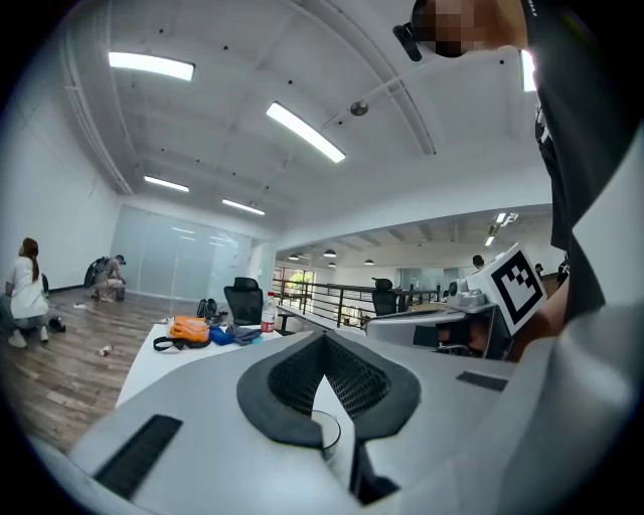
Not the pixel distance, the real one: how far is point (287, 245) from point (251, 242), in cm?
About 131.0 cm
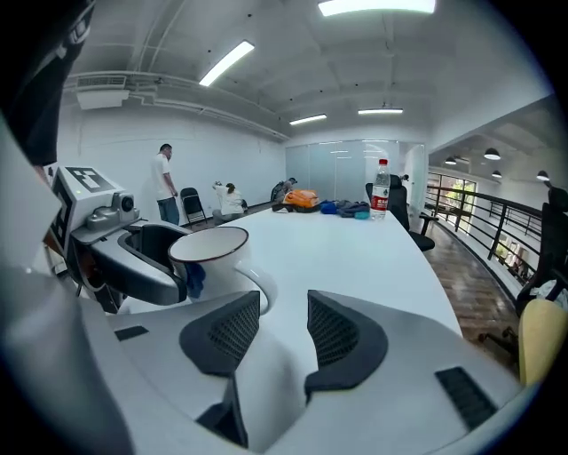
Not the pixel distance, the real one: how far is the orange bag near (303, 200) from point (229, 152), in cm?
About 395.7 cm
